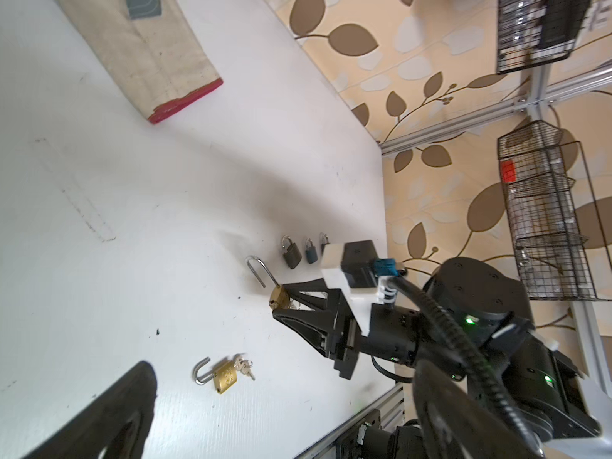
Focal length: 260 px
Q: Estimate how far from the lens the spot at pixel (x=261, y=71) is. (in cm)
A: From the viewpoint of this photo, the spot at pixel (x=261, y=71) is 43.2 cm away.
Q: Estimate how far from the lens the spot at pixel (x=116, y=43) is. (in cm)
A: From the viewpoint of this photo, the spot at pixel (x=116, y=43) is 23.1 cm away.
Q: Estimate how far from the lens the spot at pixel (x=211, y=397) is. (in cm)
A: From the viewpoint of this photo, the spot at pixel (x=211, y=397) is 28.3 cm away.
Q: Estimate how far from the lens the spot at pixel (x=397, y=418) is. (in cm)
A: From the viewpoint of this photo, the spot at pixel (x=397, y=418) is 72.4 cm away.
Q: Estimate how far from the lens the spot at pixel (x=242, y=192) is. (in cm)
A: From the viewpoint of this photo, the spot at pixel (x=242, y=192) is 35.9 cm away.
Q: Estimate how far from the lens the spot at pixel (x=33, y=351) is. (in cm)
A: From the viewpoint of this photo, the spot at pixel (x=33, y=351) is 17.2 cm away.
